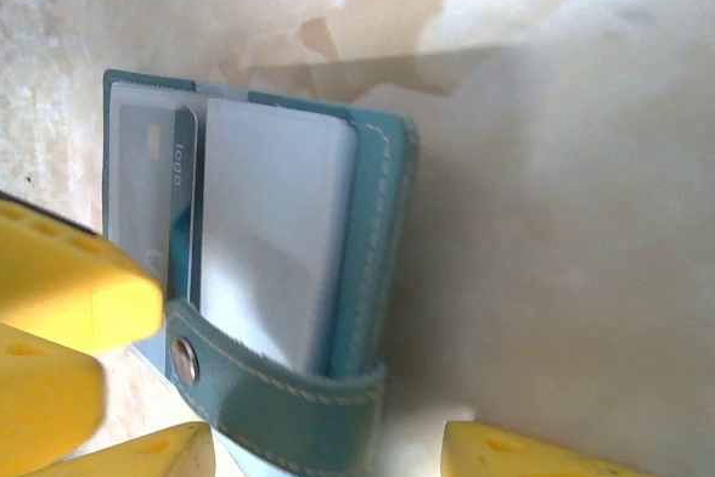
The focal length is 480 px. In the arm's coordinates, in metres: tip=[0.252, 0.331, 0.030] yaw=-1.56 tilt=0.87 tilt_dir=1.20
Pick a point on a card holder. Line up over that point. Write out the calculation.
Card holder: pixel (308, 424)
Where the gripper would land: (329, 445)
Offset right in the image ≈ 0.004 m
Offset up in the image ≈ 0.009 m
Image right, in the arm's axes = (cos(yaw), sin(yaw)) = (cos(-1.56), sin(-1.56)) = (0.011, -1.000)
Image up, in the arm's axes = (-sin(yaw), cos(yaw)) = (1.000, 0.011)
Move = offset right × image right + offset up × image up = 0.004 × (0.011, -1.000) + 0.009 × (1.000, 0.011) = (0.009, -0.004) m
Goal = tip + move = (0.252, 0.331) + (0.009, -0.004) = (0.261, 0.327) m
Distance to move = √(0.009² + (-0.004)²) = 0.010 m
Lined up before moving (within 0.02 m)? 0.010 < 0.02, so yes
